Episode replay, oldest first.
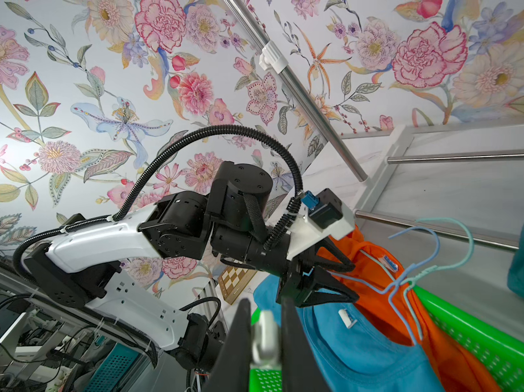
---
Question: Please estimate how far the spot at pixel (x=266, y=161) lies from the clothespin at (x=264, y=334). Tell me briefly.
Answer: About 33 in, straight-line.

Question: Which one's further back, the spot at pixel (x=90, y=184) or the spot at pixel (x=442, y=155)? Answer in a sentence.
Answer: The spot at pixel (x=90, y=184) is more distant.

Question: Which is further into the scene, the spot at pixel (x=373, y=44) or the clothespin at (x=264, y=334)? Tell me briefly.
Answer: The spot at pixel (x=373, y=44).

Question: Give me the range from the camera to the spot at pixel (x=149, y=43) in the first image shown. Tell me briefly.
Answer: Looks like 27 in.

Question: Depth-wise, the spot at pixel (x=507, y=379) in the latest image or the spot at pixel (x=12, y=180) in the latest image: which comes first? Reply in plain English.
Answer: Looks like the spot at pixel (x=507, y=379) in the latest image.

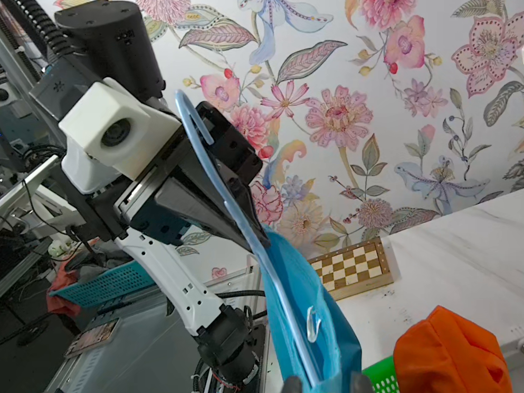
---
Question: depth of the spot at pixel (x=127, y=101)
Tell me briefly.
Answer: Approximately 8 in.

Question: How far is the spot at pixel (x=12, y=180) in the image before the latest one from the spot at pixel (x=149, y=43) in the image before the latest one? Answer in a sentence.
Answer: That's roughly 21 in.

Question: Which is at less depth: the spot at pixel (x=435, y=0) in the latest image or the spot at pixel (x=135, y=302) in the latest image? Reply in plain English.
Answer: Going with the spot at pixel (x=435, y=0) in the latest image.

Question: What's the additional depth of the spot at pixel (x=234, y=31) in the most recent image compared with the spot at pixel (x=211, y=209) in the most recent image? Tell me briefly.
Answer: Roughly 19 in farther from the camera.

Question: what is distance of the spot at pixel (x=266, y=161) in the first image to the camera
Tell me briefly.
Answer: Estimated at 35 in.

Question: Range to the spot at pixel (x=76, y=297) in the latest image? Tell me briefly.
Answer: 47 in.

